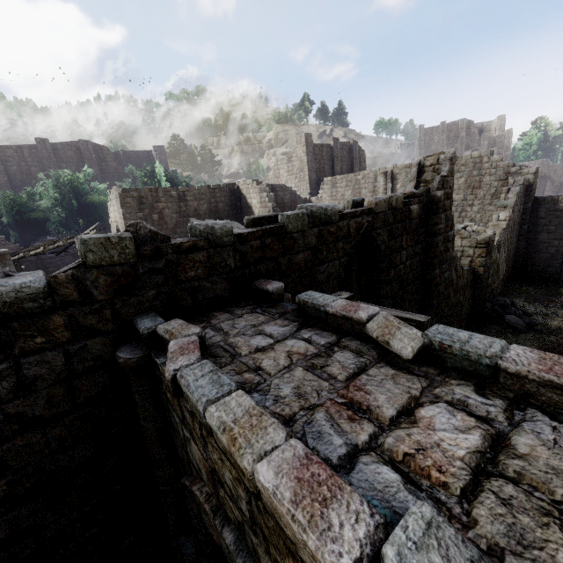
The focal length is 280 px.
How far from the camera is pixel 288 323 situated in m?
3.54

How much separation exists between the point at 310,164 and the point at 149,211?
61.7 ft

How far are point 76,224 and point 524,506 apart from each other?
37442 millimetres

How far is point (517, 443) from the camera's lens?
1635 mm

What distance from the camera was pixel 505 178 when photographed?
763 inches

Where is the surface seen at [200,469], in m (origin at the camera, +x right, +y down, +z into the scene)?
(-0.74, 1.72, 2.57)

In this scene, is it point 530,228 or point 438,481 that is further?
point 530,228

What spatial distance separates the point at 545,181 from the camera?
53562 mm

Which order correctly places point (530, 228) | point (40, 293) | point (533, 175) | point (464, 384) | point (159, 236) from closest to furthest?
point (464, 384)
point (40, 293)
point (159, 236)
point (533, 175)
point (530, 228)

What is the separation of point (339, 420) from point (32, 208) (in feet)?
130

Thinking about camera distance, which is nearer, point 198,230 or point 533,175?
point 198,230

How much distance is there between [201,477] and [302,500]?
1863 mm

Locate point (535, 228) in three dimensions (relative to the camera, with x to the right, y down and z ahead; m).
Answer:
(17.66, -3.70, 19.59)

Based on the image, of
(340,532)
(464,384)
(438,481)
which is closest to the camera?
(340,532)

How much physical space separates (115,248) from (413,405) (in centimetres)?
343

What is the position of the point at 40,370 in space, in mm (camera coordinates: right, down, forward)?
(-2590, 958, 3020)

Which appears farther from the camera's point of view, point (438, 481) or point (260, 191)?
point (260, 191)

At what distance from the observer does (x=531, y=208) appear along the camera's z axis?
758 inches

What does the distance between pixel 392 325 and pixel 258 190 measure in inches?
918

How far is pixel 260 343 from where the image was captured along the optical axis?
3105mm

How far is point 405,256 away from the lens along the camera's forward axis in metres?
8.47

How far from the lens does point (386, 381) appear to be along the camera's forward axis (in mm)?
2283

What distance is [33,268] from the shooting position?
25016mm
